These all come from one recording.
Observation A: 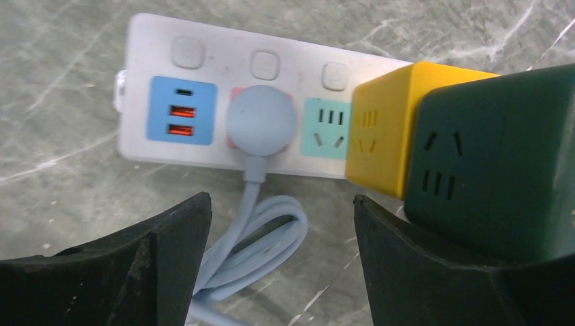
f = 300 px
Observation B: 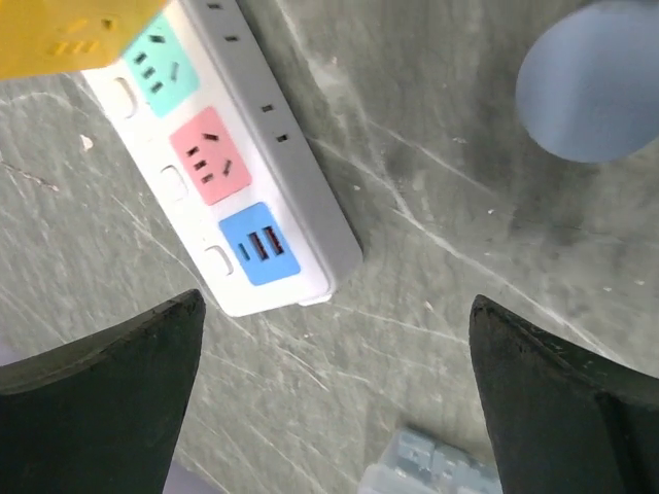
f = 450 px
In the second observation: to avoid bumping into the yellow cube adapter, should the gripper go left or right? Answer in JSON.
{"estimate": "right"}
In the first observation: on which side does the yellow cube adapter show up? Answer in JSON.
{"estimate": "right"}
